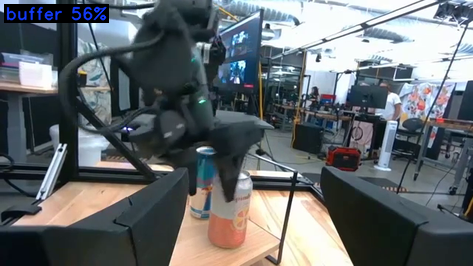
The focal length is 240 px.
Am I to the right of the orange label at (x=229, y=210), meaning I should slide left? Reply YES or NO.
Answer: YES
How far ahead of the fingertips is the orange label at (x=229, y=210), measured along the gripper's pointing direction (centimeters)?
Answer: 22.1 cm
